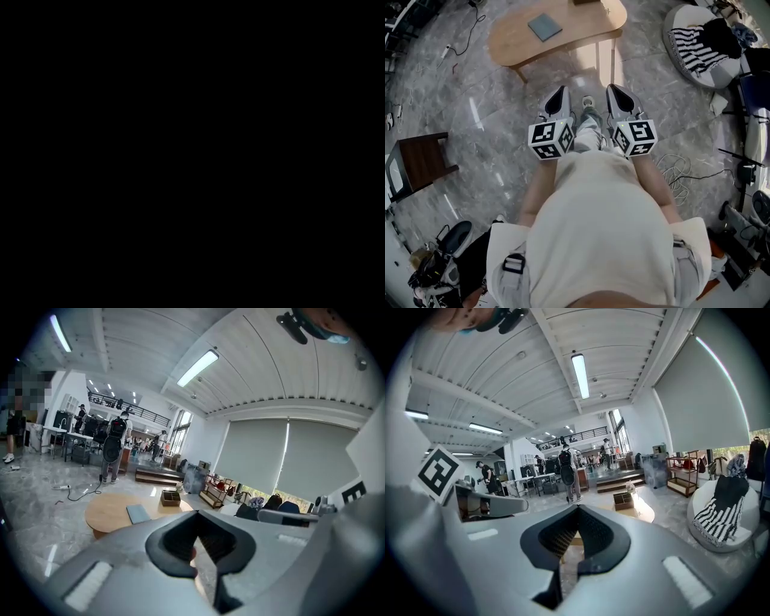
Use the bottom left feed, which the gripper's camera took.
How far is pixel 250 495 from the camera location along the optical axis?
1687 millimetres

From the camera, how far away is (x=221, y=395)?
1.971 m

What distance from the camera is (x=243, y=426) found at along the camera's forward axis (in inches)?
87.81

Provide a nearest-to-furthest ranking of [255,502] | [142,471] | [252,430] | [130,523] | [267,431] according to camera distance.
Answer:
[130,523]
[255,502]
[267,431]
[252,430]
[142,471]

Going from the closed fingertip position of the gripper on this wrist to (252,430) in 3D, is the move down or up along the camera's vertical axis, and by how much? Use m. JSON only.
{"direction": "up", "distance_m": 0.943}

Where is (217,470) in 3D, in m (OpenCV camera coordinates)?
(0.692, 0.172, 2.626)

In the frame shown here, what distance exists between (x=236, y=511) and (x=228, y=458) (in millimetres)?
1414

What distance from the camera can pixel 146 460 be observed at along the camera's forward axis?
3.352m

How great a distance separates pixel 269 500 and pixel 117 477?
3422 millimetres

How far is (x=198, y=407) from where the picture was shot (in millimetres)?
2859

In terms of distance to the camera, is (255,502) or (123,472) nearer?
(255,502)

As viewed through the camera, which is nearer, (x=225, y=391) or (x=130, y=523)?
(x=130, y=523)

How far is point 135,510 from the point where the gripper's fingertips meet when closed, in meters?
0.760

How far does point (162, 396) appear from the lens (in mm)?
2233

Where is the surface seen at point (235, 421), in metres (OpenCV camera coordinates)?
(1.247, -1.294, 2.447)

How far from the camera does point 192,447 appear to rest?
3.599 m

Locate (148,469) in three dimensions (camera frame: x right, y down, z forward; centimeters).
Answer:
(-140.8, 16.3, 266.7)

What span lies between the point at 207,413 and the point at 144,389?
224.3 cm

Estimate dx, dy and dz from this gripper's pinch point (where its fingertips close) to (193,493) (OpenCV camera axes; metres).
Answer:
(-0.007, 0.772, 2.377)

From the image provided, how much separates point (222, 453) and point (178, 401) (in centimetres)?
216.0

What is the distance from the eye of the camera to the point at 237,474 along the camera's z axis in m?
2.159

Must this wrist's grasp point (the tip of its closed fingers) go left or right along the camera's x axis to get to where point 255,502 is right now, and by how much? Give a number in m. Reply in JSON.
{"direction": "right", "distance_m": 1.198}

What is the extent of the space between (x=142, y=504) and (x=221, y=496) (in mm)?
1869

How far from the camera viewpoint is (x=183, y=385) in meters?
1.577

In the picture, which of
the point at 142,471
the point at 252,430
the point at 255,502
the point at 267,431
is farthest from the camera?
the point at 142,471

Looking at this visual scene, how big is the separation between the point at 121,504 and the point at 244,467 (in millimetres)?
2343
